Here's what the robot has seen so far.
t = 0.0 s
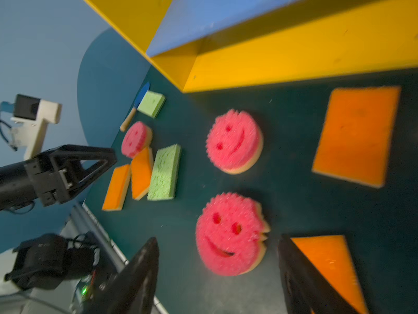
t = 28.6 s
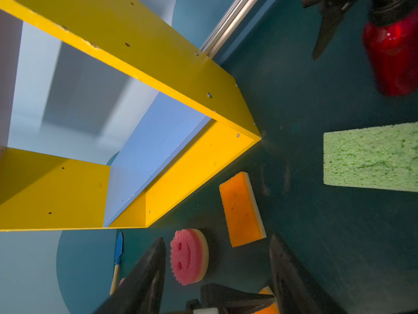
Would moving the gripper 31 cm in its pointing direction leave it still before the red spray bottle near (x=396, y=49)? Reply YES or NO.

NO

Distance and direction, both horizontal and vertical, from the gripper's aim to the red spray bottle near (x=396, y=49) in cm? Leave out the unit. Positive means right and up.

+18, +9

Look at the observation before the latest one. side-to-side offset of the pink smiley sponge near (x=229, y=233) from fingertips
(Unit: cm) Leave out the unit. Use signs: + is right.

+2

